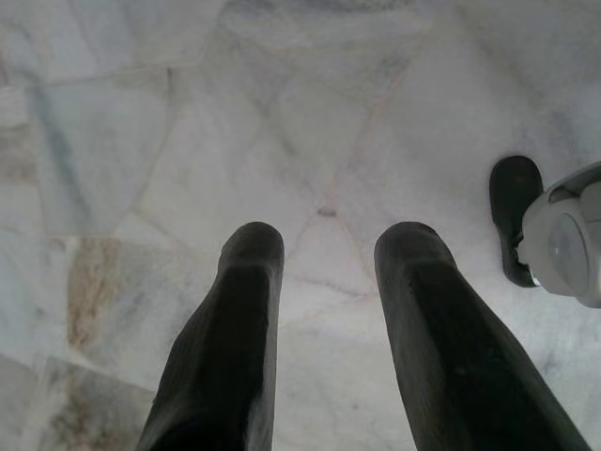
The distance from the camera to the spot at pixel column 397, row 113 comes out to 58 cm.
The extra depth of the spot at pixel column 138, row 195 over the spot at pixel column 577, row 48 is 21 cm.
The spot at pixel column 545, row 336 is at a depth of 58 cm.
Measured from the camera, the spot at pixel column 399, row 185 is 59 cm away.
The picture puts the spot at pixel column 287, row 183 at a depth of 64 cm.
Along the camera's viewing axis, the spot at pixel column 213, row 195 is 68 cm out.
